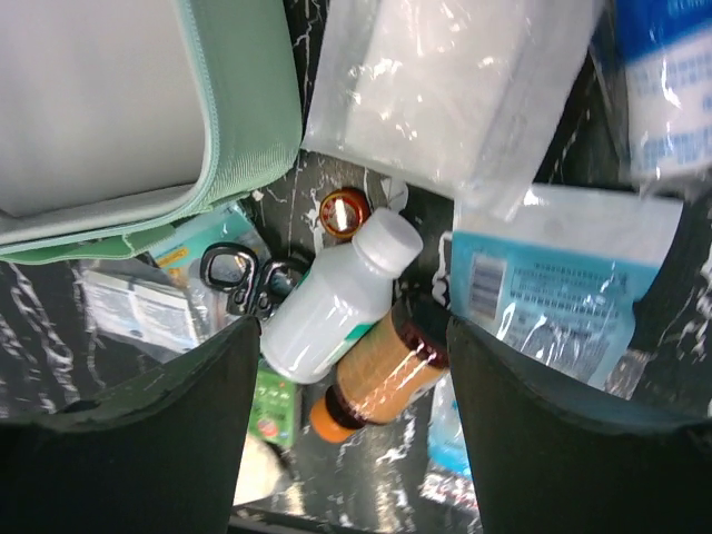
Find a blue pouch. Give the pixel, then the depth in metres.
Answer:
[556,277], 0.197 metres

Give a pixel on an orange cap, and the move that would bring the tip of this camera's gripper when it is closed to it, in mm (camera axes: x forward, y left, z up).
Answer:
(329,423), offset (98, 16, -67)

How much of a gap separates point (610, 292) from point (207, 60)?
0.18m

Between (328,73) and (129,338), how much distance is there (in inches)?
9.56

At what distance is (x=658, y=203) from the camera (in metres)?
0.18

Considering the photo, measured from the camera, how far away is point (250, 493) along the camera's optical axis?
334 millimetres

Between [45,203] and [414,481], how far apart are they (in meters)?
0.31

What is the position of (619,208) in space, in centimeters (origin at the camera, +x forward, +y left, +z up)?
(18.6, -11.1, 2.7)

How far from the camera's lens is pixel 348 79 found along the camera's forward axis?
0.654 feet

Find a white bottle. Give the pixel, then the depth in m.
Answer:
(328, 302), 0.215 m

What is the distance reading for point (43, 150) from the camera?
0.27m

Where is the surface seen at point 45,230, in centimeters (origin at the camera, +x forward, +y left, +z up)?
(19.0, 13.9, 1.8)

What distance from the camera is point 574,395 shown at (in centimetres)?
8.0

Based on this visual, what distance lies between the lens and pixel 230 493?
11.5 centimetres

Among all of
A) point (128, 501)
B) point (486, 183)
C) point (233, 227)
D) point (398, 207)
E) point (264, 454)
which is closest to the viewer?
point (128, 501)

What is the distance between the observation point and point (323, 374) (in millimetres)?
237

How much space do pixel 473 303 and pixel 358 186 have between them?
85 mm

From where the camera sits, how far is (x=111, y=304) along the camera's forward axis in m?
0.30

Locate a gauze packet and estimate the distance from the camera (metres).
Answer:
(445, 88), 0.188 metres

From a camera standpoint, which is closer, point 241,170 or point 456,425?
point 241,170
